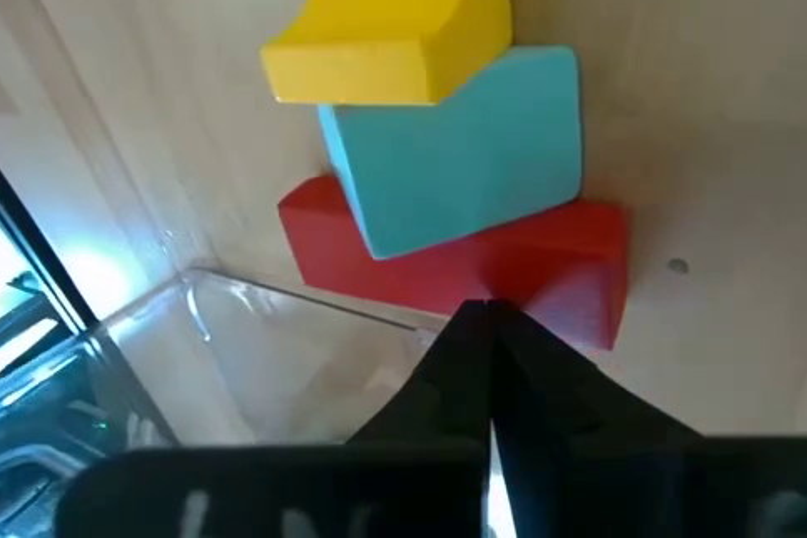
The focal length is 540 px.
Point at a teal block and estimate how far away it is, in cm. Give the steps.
Pixel: (451, 167)
Endpoints: (343, 186), (579, 115)
Span in the image = sqrt((579 - 343)^2 + (186 - 115)^2) = 246 px
Real span ≈ 4.3 cm
Distance from the camera = focal length * real span / span in the image = 540 * 4.3 / 246 = 9.4 cm
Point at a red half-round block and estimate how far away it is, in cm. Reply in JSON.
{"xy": [545, 261], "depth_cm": 9.9}
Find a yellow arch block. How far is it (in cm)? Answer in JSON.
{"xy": [400, 27], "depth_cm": 7.3}
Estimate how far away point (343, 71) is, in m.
0.077
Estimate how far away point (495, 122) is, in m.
0.092
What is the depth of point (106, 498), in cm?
3.4
